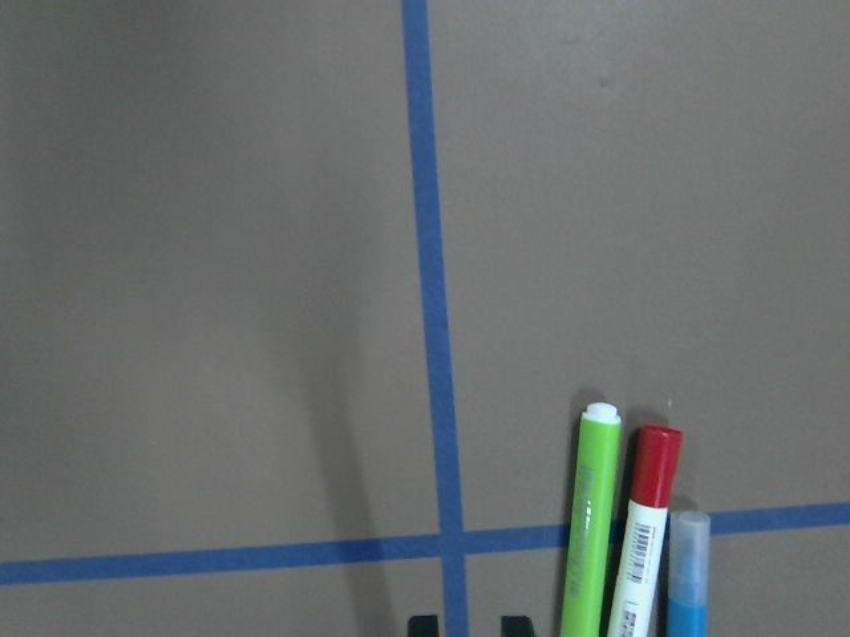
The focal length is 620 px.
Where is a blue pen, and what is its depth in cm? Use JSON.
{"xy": [687, 572], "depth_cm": 25.1}
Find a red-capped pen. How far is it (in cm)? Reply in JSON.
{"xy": [647, 524], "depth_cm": 24.7}
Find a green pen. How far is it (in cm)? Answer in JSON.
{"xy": [585, 532], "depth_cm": 24.9}
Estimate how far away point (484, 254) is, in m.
0.251
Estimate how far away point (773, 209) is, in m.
0.253
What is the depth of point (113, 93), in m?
0.242
